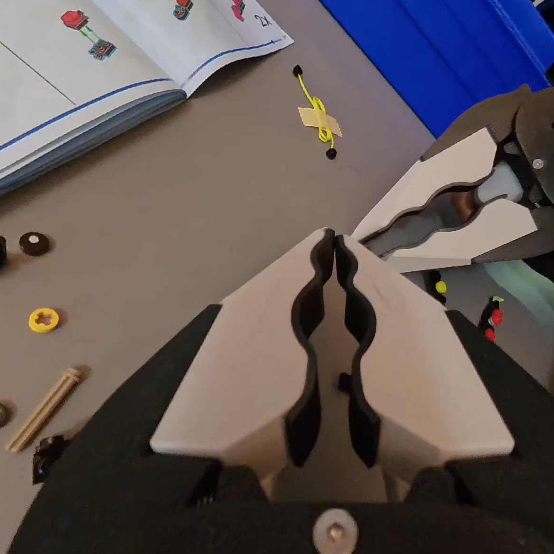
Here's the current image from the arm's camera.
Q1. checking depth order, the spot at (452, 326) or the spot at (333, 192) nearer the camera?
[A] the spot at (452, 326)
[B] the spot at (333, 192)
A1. A

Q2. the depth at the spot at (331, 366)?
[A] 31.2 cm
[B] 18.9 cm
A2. B

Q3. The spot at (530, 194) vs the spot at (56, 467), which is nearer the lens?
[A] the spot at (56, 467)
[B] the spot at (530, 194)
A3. A

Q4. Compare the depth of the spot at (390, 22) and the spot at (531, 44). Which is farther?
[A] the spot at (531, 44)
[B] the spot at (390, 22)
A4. A

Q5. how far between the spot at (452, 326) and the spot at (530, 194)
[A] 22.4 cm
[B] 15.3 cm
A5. B

